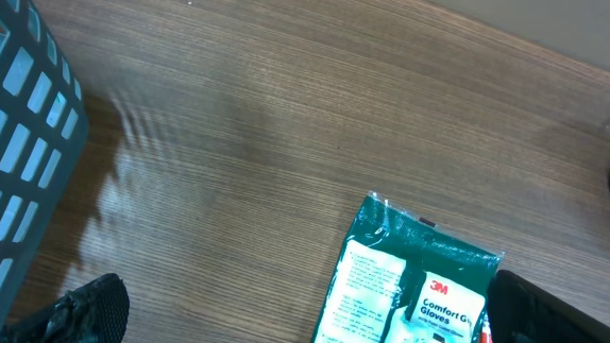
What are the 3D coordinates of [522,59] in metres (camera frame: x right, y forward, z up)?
(0.253, 0.395, 0.130)

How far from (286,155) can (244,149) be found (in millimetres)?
38

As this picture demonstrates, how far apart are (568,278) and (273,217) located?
0.292 m

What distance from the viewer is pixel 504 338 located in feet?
0.277

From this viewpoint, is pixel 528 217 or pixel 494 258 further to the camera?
pixel 528 217

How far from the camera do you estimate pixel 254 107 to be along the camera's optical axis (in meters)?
0.327

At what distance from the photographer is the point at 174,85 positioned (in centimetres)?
32.1

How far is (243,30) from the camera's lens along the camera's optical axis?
34.9 centimetres

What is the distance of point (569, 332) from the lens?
0.067 meters

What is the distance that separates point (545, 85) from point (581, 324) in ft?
1.357

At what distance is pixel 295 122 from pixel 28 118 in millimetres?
201

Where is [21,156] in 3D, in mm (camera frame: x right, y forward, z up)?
(-164, 199, 9)

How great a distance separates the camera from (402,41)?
1.233 ft

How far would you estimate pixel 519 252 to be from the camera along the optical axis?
32.9 cm

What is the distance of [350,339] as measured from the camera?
0.270 meters

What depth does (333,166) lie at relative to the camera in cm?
32.3

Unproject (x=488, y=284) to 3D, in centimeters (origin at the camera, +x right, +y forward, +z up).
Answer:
(16.2, 30.1, -9.9)

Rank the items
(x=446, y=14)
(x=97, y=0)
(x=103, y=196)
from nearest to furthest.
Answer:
(x=103, y=196), (x=97, y=0), (x=446, y=14)

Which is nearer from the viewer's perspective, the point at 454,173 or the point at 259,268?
the point at 259,268

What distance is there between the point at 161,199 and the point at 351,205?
0.165m

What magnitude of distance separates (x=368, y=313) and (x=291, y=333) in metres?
0.064

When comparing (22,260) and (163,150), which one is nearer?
(22,260)

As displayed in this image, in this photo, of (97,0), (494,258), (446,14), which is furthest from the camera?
(446,14)
